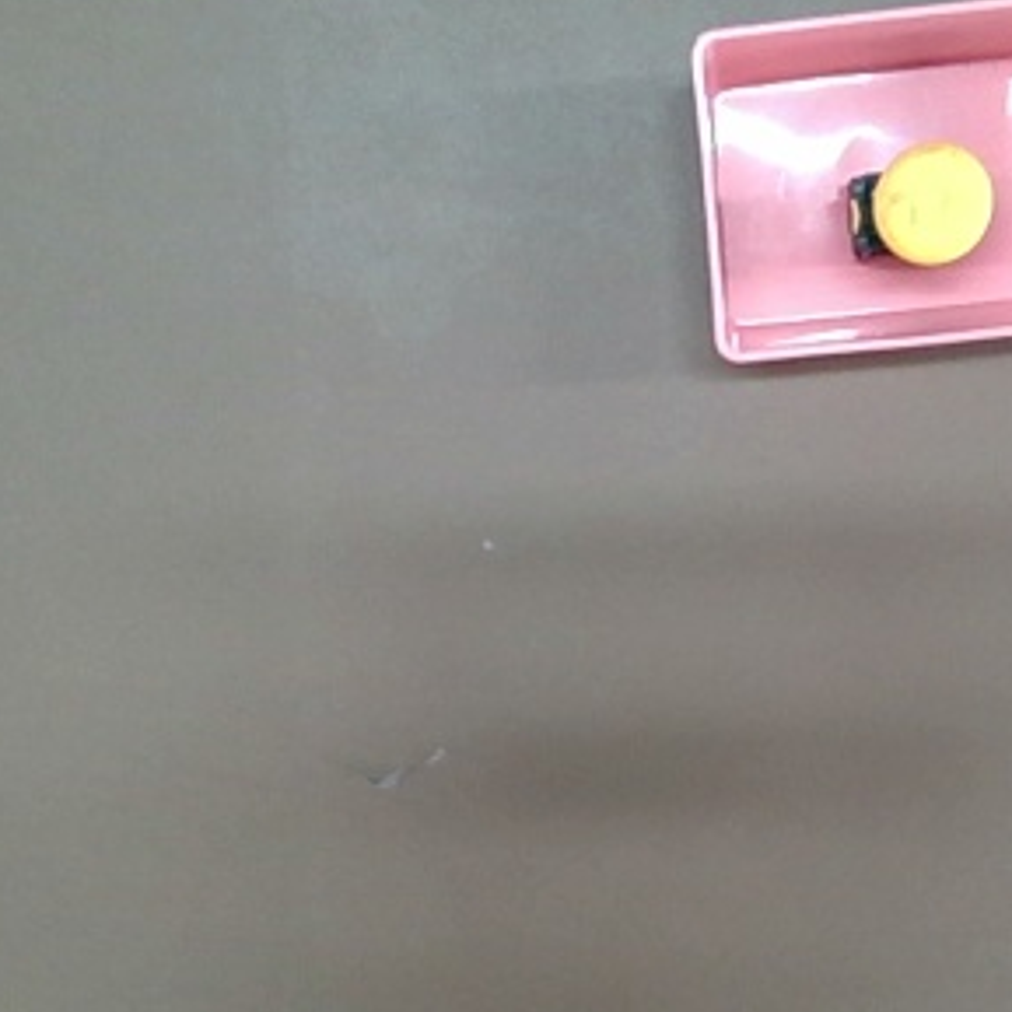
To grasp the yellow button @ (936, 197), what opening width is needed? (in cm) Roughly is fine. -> My estimate is 4 centimeters.
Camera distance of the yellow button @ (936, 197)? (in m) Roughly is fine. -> It's roughly 0.44 meters from the lens.
